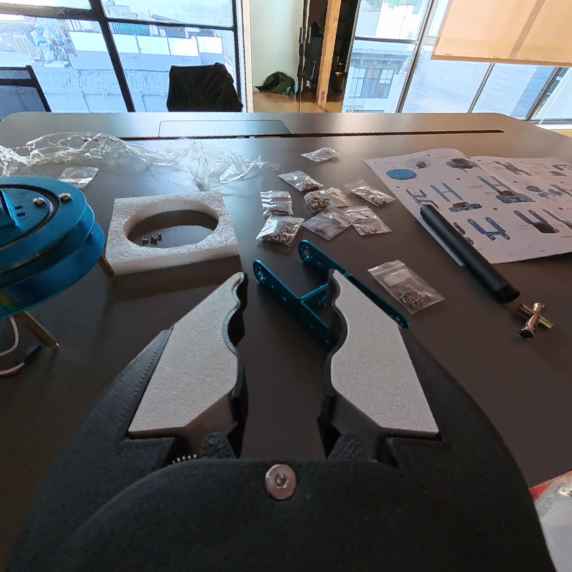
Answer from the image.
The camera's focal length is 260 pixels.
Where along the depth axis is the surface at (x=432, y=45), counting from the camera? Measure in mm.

It's roughly 3278mm from the lens.

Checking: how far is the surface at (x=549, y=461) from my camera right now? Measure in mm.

Approximately 148mm.

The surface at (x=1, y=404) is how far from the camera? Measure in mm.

158mm.

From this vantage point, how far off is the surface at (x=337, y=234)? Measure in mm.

That's 304mm.

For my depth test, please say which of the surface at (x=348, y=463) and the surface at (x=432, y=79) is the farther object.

The surface at (x=432, y=79).

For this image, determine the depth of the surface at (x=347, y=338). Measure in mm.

Close to 88mm.

